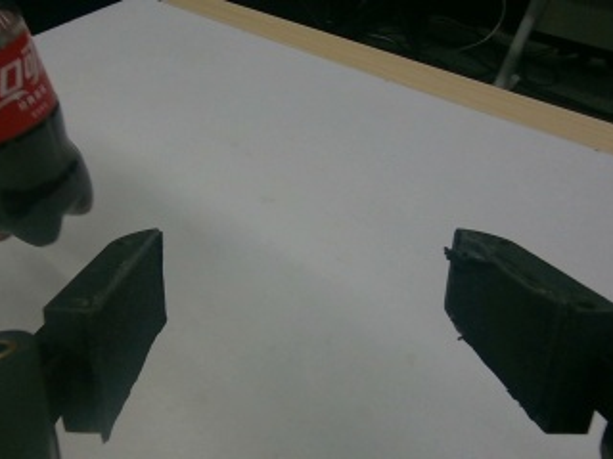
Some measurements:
point (x=56, y=186) range from camera: 0.178 m
point (x=341, y=249) range from camera: 0.295 m
point (x=71, y=243) range from camera: 0.282 m
point (x=269, y=358) range from camera: 0.239 m
point (x=230, y=391) range from camera: 0.225 m
point (x=495, y=402) range from camera: 0.233 m
Euclidean distance point (x=269, y=358) to point (x=495, y=402): 0.124 m
point (x=533, y=316) camera depth: 0.075 m
